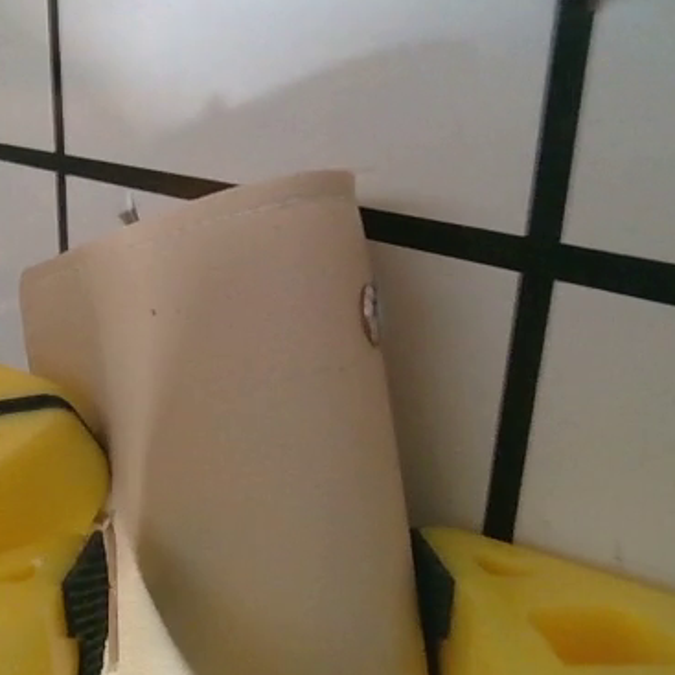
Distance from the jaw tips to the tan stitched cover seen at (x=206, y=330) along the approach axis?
0.7 cm
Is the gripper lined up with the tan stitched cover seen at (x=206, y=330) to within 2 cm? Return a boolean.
False
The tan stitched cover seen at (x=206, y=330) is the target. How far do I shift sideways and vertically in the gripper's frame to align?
0.6 cm left, 3.1 cm up
